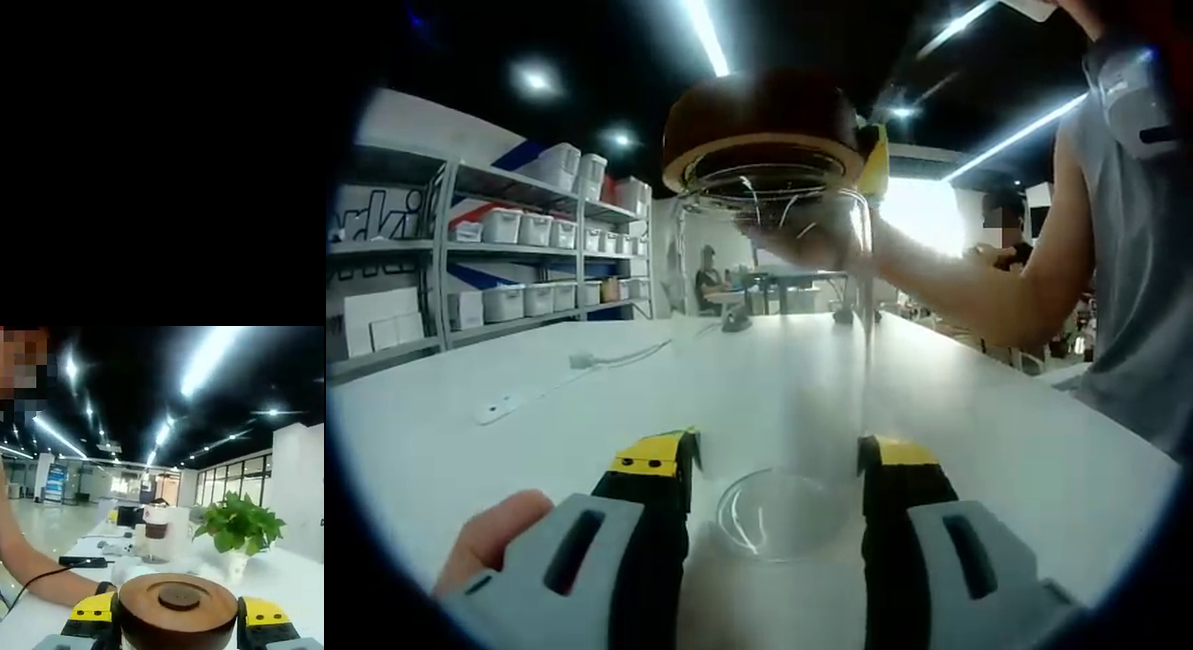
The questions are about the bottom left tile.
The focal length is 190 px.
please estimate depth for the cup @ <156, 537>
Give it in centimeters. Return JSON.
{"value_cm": 60}

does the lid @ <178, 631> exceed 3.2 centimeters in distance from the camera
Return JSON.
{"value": true}

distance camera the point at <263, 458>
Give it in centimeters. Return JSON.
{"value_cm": 420}

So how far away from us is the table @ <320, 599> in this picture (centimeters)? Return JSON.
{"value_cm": 33}

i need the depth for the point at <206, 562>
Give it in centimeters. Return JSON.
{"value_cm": 70}

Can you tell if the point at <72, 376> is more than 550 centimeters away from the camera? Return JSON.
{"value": false}

